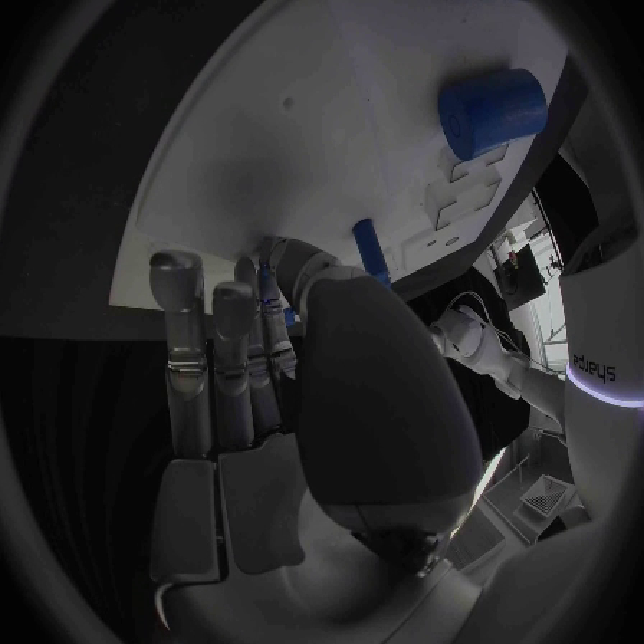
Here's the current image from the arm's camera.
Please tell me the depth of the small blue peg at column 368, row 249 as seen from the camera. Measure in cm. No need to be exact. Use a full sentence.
From where the picture was taken, the small blue peg at column 368, row 249 is about 13 cm away.
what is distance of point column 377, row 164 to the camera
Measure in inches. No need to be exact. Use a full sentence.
Point column 377, row 164 has a depth from the camera of 4 in.
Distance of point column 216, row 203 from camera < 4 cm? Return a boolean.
false
